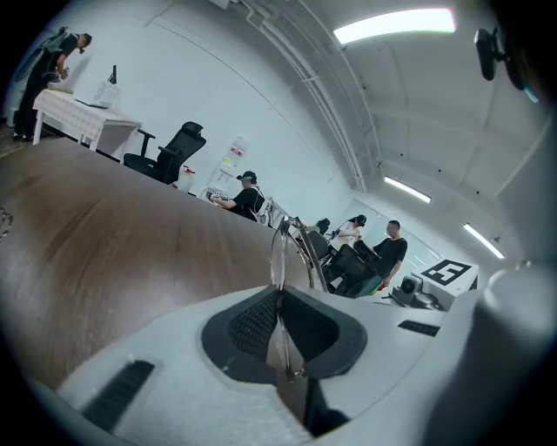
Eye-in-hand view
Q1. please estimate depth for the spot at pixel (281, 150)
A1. 94.7 inches

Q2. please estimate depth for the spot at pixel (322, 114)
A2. 94.0 inches

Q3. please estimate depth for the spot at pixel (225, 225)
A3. 19.3 inches

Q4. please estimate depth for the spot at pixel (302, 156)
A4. 107.1 inches

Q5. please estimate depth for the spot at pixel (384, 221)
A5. 133.8 inches

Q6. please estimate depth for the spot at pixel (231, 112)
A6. 64.4 inches

